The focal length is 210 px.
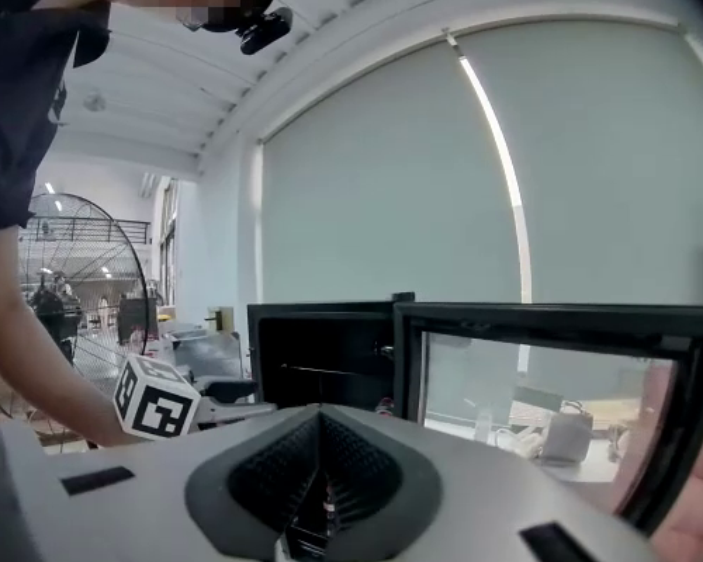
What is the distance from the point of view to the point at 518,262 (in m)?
0.793

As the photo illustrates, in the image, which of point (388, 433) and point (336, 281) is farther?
point (336, 281)

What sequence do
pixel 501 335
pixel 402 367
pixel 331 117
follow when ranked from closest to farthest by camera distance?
1. pixel 501 335
2. pixel 402 367
3. pixel 331 117

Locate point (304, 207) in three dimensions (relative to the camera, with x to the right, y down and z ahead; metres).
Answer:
(-0.331, -0.540, 1.490)

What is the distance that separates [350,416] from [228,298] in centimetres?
195.6

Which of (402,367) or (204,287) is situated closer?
(402,367)

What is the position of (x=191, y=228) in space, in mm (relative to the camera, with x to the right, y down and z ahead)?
(-2046, -744, 2305)

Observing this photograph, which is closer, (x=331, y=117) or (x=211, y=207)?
(x=331, y=117)

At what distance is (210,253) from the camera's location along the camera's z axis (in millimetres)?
1945

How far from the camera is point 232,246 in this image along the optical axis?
1.677 m

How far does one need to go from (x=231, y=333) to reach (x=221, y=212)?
1.197 m

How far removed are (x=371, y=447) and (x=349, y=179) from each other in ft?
4.570

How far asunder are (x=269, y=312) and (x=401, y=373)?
318 millimetres

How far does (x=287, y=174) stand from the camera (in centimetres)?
160.9

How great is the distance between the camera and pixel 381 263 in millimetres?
1144

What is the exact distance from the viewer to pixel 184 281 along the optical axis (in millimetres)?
2408

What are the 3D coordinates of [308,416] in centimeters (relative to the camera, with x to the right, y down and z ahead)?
(-1.9, 6.5, 8.8)

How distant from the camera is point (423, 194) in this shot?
3.363 feet

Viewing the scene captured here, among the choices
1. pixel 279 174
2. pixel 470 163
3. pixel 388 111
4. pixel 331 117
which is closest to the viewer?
pixel 470 163

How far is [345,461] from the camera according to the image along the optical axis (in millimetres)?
77

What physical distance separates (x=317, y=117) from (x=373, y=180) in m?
0.837

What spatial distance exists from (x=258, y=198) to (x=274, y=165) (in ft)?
1.142

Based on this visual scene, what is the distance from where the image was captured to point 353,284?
1242mm
